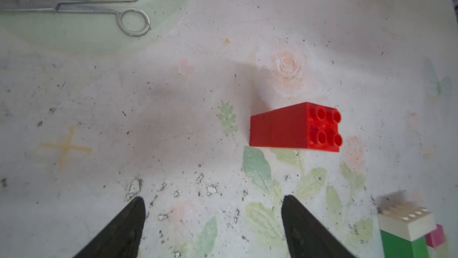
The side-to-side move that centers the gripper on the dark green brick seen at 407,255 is 0.238 m right.
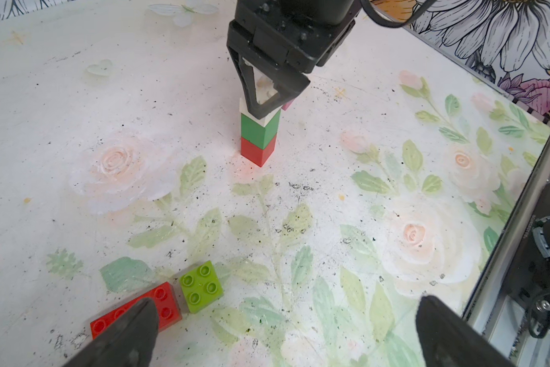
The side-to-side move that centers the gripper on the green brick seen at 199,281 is 0.083 m left.
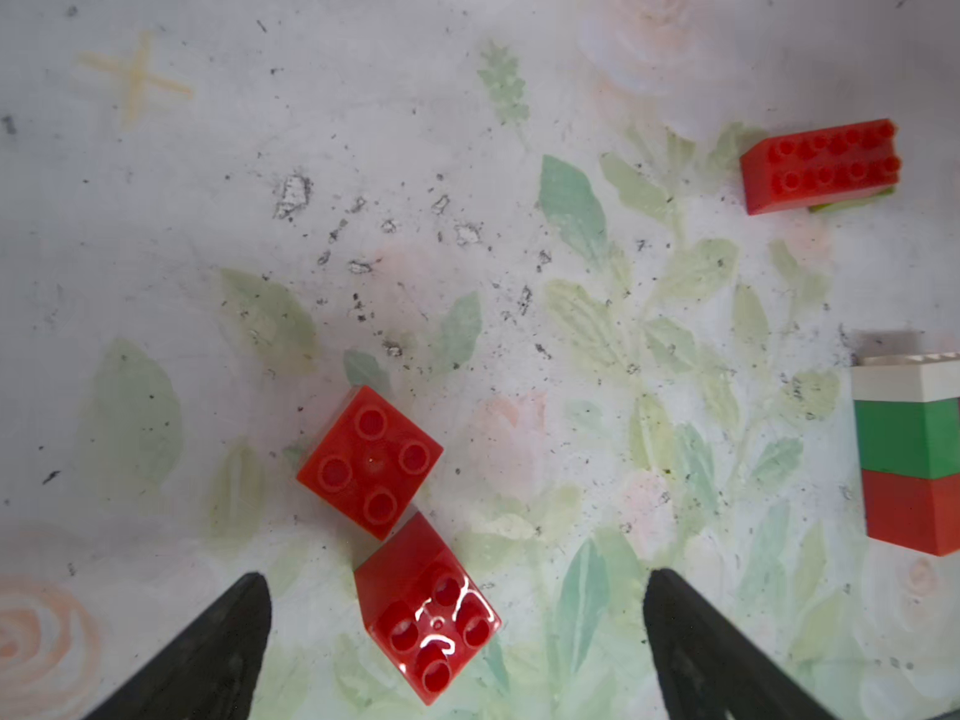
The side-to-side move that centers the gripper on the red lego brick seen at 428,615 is 0.011 m left.
